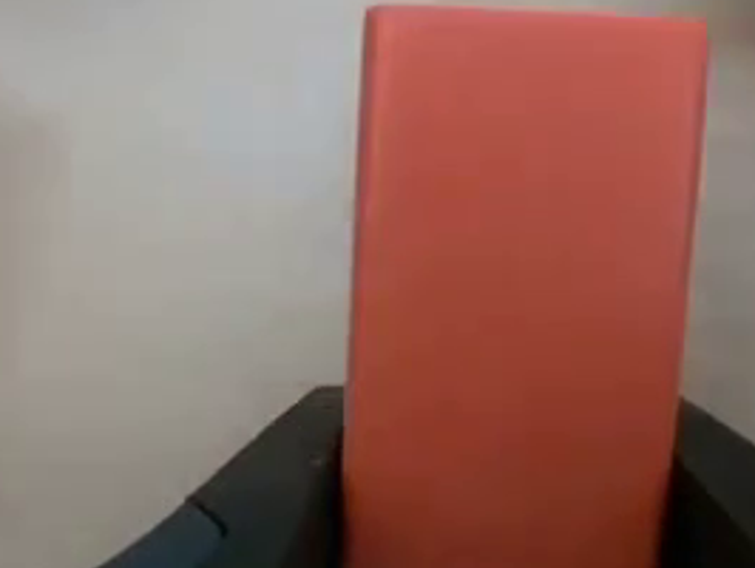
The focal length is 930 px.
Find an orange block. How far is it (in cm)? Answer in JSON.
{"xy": [532, 143], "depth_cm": 7.8}
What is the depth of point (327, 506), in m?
0.081
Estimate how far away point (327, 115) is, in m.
0.147
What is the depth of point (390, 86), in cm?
7.9
